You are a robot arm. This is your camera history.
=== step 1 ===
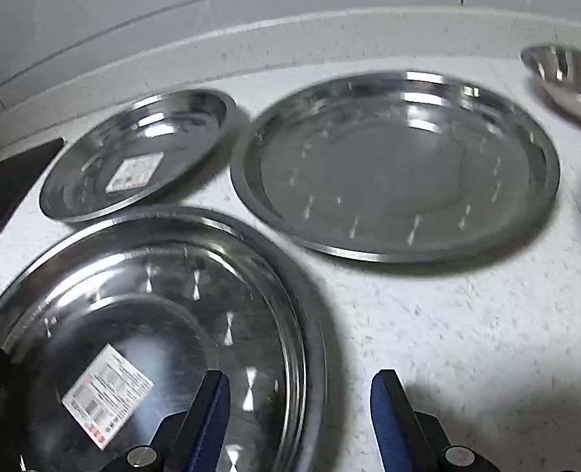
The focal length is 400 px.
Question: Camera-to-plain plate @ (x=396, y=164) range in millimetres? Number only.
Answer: 228

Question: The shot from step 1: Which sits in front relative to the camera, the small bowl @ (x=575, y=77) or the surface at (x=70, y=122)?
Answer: small bowl @ (x=575, y=77)

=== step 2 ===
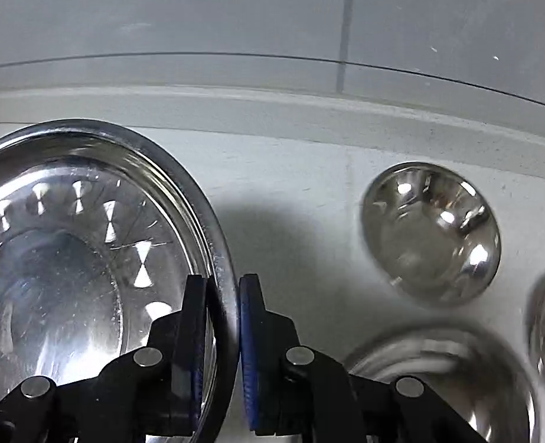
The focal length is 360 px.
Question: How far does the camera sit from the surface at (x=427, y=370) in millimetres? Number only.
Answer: 196

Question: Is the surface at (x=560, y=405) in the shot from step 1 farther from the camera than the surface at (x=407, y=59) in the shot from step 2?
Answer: no

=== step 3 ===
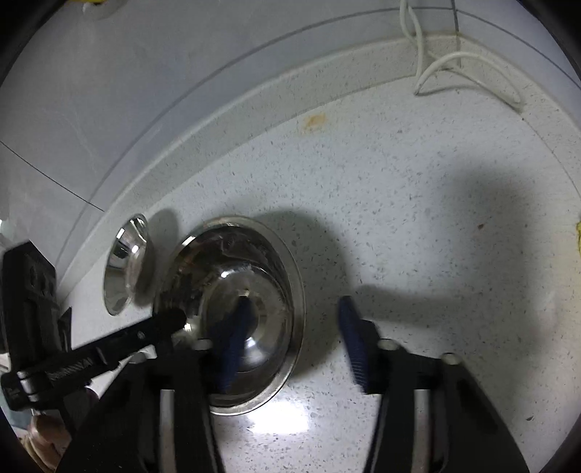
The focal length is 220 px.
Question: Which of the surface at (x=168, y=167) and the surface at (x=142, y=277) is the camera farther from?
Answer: surface at (x=168, y=167)

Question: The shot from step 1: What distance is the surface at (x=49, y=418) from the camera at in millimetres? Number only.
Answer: 151

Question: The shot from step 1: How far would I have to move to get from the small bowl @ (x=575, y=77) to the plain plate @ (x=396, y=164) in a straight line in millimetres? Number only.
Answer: 202

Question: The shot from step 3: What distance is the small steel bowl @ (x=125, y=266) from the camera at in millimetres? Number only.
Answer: 231

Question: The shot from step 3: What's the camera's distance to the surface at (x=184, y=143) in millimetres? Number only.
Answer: 205

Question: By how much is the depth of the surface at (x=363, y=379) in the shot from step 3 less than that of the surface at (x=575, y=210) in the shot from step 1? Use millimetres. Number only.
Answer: 109

